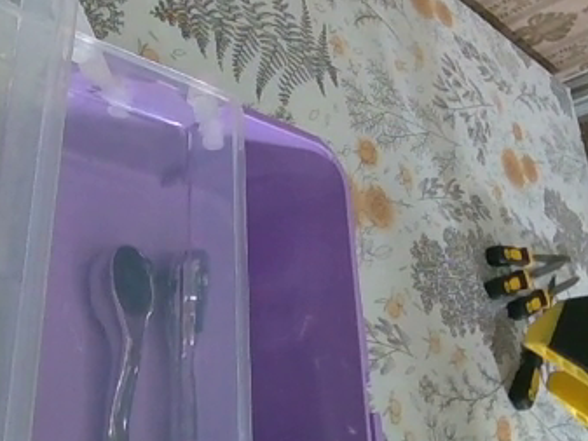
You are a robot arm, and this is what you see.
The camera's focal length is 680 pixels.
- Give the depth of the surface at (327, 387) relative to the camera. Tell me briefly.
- Close to 29.4 centimeters.
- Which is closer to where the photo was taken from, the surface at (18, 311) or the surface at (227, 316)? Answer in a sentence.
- The surface at (18, 311) is closest.
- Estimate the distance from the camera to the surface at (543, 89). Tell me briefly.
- Estimated at 78.3 centimeters.
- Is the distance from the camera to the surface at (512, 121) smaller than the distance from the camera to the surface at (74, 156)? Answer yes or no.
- No
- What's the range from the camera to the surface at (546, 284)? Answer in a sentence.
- It's roughly 63.0 centimeters from the lens.
